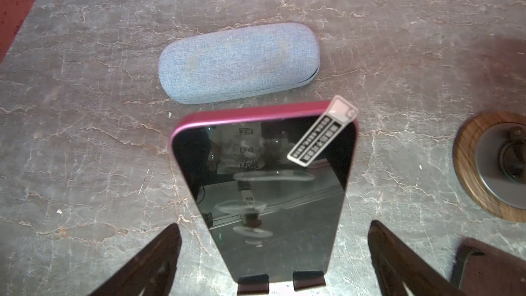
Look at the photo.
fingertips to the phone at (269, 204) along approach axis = 0.6 cm.
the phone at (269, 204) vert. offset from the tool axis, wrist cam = Up by 1.3 cm.
